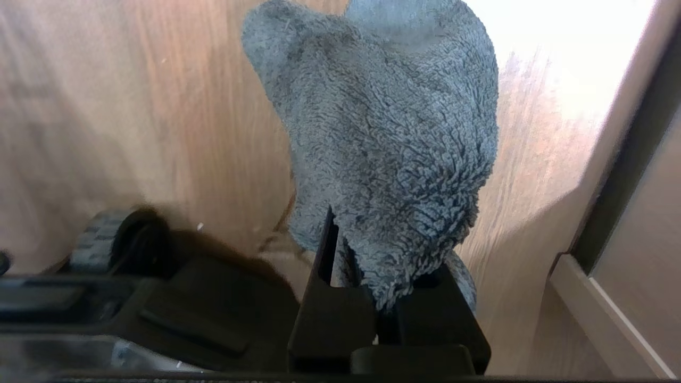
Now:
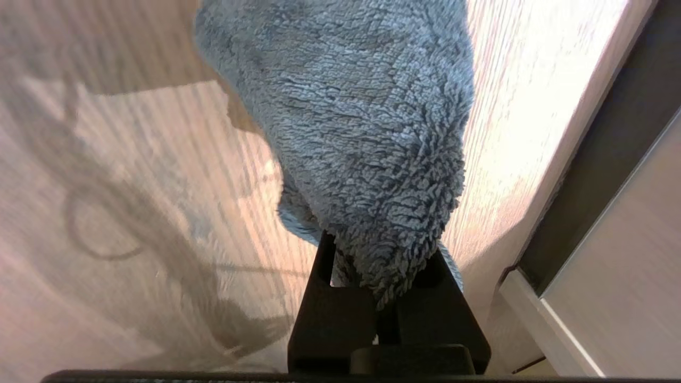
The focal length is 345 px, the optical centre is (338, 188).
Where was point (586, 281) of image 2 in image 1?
[633, 239]
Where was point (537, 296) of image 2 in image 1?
[586, 275]
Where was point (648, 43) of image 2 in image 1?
out of view
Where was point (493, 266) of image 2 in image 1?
[546, 244]
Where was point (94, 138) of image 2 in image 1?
out of view
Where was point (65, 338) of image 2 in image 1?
[220, 145]
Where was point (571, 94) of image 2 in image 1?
[622, 53]
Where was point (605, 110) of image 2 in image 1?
[655, 75]
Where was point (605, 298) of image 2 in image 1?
[649, 249]
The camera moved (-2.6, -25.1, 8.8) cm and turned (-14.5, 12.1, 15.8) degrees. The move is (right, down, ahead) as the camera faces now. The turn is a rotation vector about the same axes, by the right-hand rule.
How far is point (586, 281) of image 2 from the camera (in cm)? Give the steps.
In image 1: (633, 239)
Lens distortion: too large to triangulate
Depth ≈ 39.4 cm
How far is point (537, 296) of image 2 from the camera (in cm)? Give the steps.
In image 1: (586, 275)
Lens distortion: too large to triangulate
Depth ≈ 48.3 cm
